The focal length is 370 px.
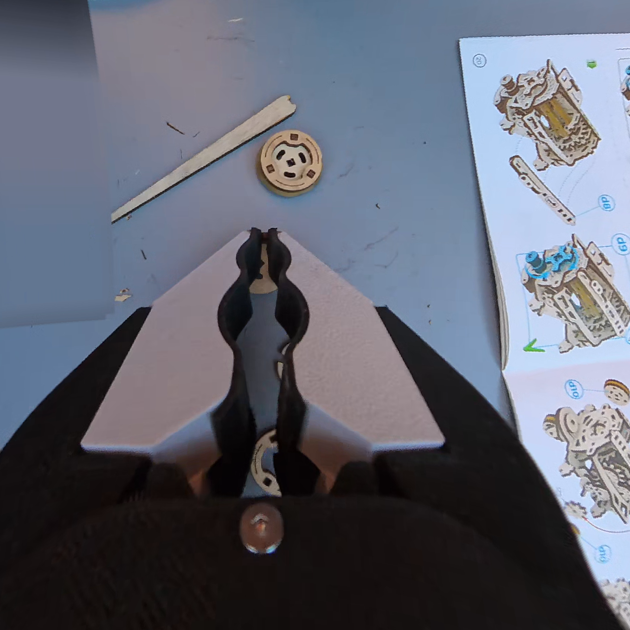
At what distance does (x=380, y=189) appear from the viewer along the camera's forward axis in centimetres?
16.6

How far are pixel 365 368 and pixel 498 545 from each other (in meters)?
0.03

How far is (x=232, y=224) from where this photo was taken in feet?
0.50

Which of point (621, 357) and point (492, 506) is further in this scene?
point (621, 357)

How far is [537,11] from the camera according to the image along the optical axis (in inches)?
6.97

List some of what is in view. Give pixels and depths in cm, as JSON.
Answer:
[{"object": "thin wooden strip", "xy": [208, 155], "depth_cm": 14.6}, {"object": "grey table", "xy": [353, 15], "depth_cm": 15.8}, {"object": "open booklet", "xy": [603, 256], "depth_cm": 18.6}]

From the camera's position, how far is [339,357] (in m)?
0.08

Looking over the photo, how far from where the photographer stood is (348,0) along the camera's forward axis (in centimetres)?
15.7

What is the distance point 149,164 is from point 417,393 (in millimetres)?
135

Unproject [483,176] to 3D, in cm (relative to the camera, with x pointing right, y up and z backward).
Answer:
(7.5, 6.4, -17.5)

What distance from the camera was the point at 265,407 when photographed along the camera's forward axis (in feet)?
0.53

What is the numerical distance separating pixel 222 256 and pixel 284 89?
9.3 centimetres

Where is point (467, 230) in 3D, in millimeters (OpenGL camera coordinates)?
(67, 40, -176)

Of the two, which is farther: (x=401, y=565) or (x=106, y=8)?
(x=106, y=8)

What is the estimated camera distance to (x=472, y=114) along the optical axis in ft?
0.57

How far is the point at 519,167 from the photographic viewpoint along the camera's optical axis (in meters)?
0.18

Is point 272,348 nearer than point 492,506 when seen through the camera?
No

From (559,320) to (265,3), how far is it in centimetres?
19.2
